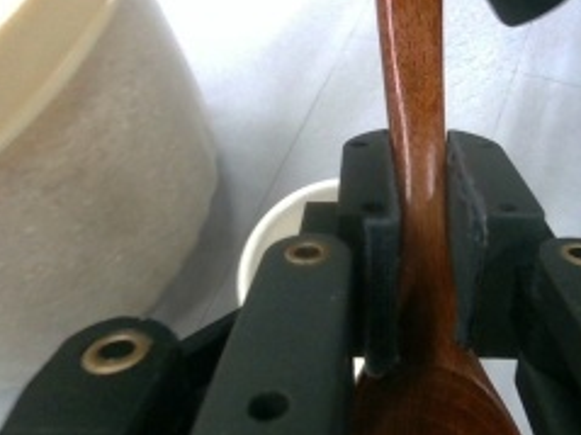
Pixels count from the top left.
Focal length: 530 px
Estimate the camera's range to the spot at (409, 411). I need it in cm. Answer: 8.0 cm.
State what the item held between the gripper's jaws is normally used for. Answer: It is normally used for stirring or serving food.
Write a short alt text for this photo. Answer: Black gripper holding a wooden spoon
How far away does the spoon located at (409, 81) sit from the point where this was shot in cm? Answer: 9.2 cm.
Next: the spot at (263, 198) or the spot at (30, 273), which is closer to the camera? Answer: The spot at (30, 273).
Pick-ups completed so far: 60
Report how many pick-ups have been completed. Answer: 60 pick-ups
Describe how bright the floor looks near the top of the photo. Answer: Very bright, almost washed out
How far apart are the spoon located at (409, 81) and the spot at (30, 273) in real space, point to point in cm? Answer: 12.2 cm.
